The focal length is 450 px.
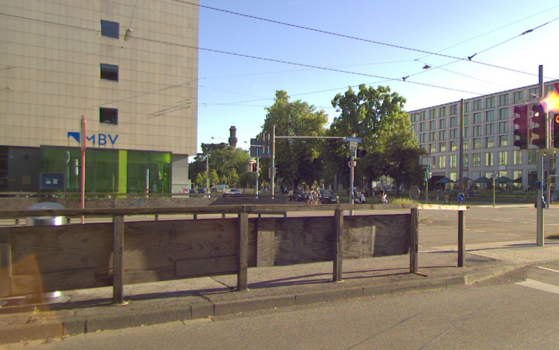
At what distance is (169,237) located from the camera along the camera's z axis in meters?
5.52

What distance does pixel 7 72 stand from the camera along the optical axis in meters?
35.3

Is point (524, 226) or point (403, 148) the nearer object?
point (524, 226)

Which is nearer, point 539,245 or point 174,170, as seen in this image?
point 539,245

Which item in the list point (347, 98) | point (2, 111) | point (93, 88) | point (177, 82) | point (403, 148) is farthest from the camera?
point (347, 98)

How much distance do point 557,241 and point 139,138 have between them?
33779 mm

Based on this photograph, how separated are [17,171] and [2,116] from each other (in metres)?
3.83

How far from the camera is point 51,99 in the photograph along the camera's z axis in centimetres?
3631

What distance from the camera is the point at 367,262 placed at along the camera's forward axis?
789 cm

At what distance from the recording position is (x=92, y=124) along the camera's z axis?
3732 centimetres

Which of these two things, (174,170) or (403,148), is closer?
(174,170)

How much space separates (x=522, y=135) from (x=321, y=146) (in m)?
60.4

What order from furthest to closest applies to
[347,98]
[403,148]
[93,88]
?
1. [347,98]
2. [403,148]
3. [93,88]

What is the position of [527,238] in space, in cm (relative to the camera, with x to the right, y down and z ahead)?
(670, 164, 1149)

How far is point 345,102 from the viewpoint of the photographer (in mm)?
64529

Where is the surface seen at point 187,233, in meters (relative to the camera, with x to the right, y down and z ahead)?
(-1.09, 0.69, 5.62)

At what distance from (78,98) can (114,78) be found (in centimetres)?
306

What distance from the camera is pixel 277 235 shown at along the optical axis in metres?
6.11

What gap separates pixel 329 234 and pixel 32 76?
35.7 m

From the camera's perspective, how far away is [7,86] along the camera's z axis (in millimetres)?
35278

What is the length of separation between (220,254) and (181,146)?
116 ft

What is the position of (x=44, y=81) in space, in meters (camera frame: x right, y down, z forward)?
(-17.19, -6.65, 36.16)

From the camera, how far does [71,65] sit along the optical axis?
36.9 meters
